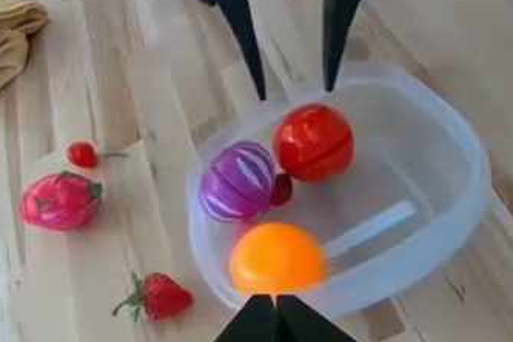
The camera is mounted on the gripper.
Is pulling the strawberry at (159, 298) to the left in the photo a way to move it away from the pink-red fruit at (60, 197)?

no

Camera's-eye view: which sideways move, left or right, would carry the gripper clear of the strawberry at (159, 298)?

right

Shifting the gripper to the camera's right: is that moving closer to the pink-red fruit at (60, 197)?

no

